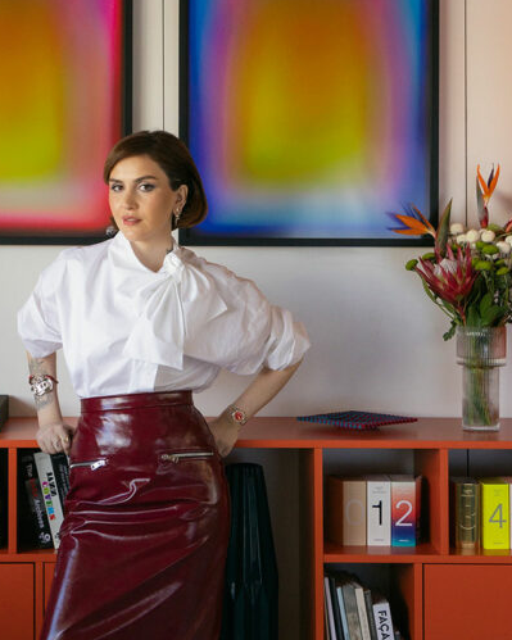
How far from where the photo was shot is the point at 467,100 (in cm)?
392

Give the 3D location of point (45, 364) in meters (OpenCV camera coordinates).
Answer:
(-0.54, 0.12, 3.45)

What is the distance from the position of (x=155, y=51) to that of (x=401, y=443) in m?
1.31

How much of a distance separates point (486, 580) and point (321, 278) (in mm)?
961

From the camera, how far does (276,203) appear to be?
386 cm

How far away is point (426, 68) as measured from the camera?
3.87 metres

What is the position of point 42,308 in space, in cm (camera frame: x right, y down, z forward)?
(-53, -3, 335)

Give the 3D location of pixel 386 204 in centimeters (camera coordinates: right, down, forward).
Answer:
(37, -33, 388)

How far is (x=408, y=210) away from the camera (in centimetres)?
388

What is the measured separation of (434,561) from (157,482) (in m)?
0.81

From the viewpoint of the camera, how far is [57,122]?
12.5 ft

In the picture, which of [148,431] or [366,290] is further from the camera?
[366,290]

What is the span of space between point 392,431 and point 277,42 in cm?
114

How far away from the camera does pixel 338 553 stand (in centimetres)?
357

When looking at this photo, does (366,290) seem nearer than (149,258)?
No

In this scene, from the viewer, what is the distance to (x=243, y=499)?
3.57 meters

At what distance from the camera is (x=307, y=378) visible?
3.92 metres

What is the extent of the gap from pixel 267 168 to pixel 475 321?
0.73 m

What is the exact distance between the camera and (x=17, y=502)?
11.5 ft

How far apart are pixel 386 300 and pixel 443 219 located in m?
0.29
